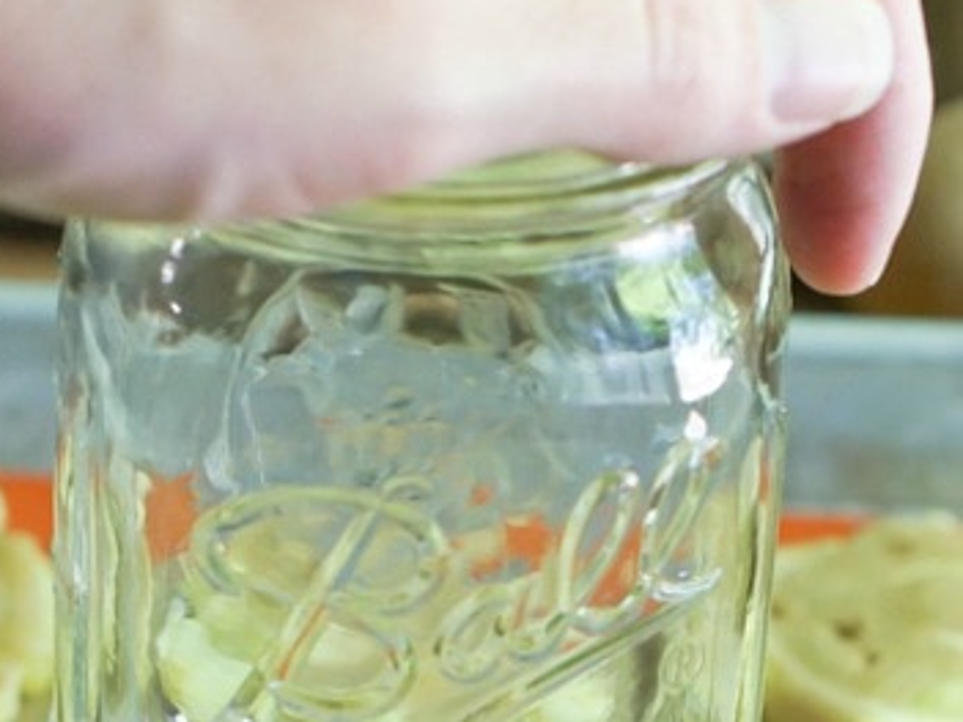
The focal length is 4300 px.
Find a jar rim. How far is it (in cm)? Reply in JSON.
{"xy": [497, 201], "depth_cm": 46.0}
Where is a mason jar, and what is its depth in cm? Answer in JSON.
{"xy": [418, 619], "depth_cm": 51.3}
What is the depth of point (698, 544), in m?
0.512
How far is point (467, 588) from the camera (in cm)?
51.4
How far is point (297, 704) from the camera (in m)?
0.525
